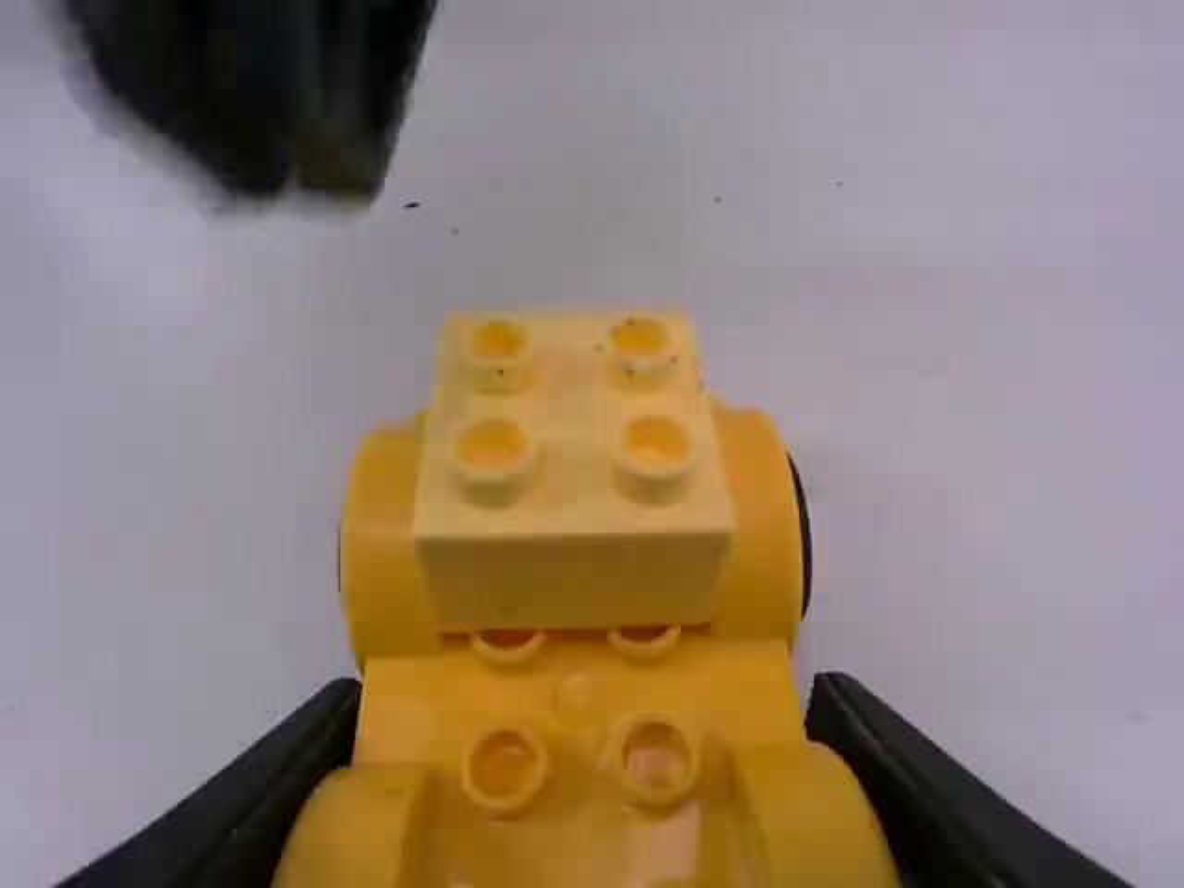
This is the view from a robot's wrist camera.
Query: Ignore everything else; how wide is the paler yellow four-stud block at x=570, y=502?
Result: I'd say 3.3 cm.
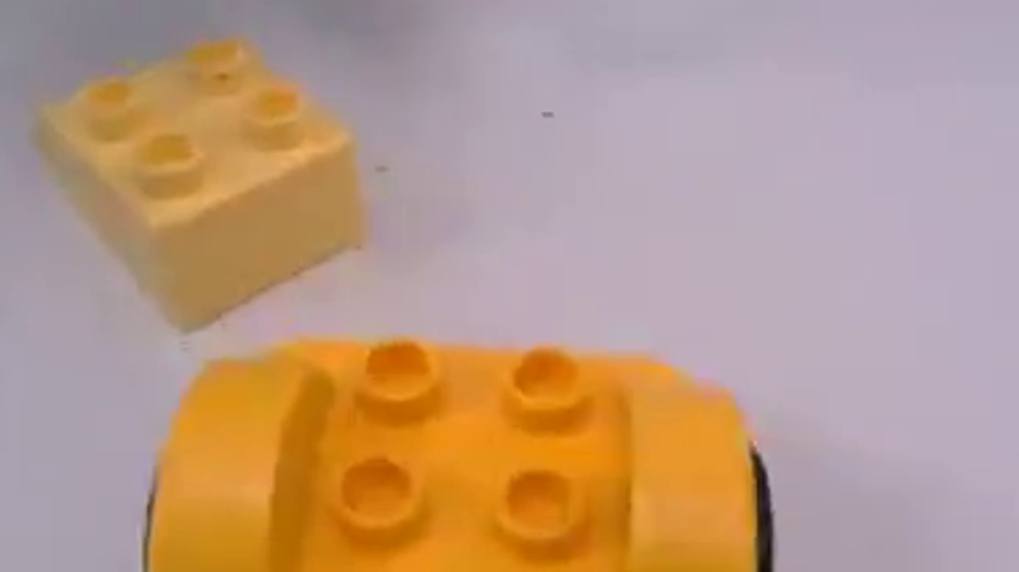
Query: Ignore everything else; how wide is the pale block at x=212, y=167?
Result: I'd say 3.8 cm.
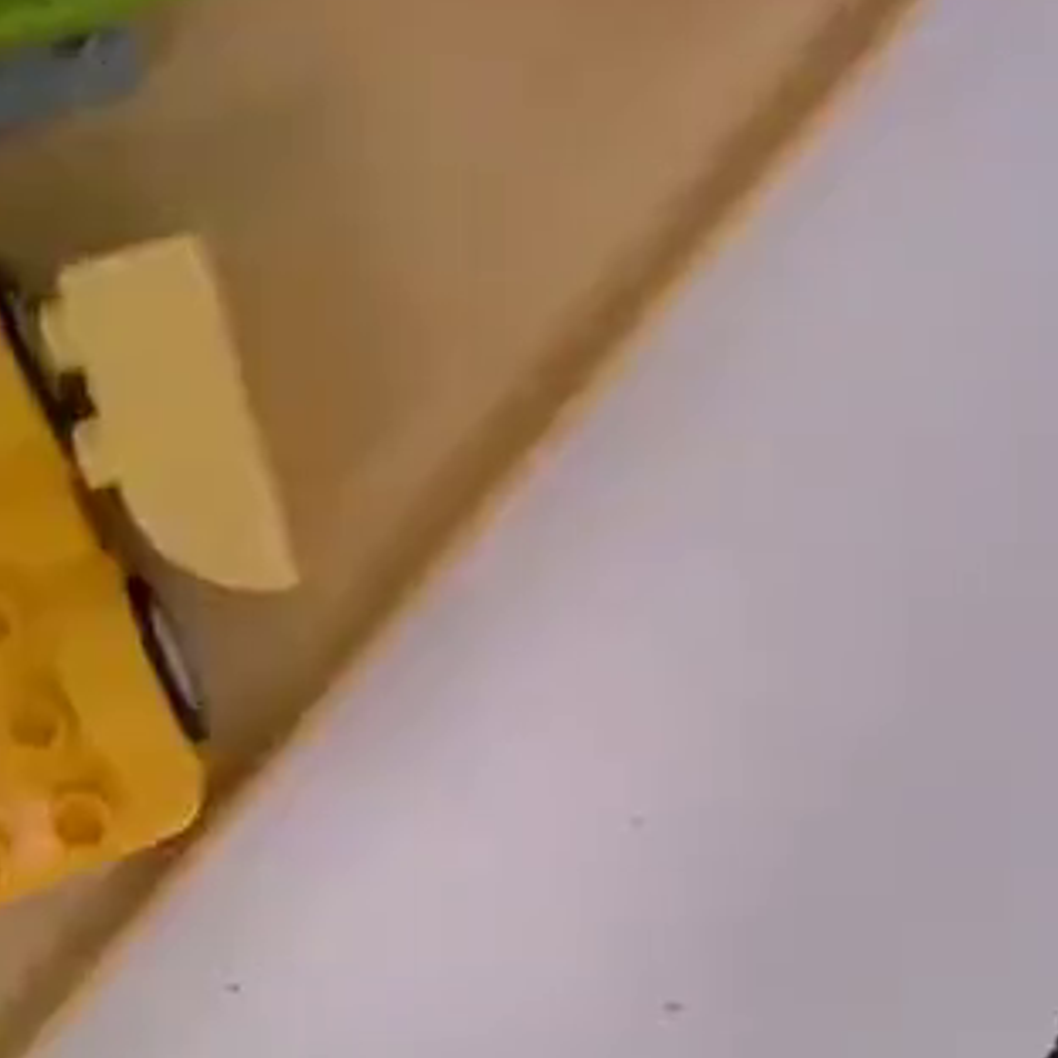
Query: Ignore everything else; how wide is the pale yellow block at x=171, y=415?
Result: I'd say 2.4 cm.
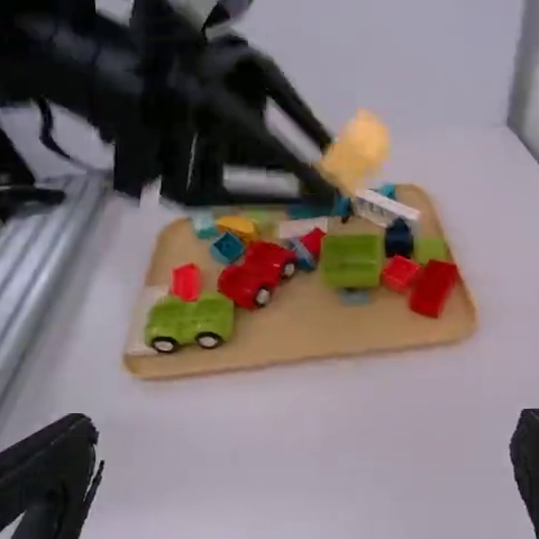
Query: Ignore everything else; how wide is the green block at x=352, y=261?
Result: I'd say 7.0 cm.
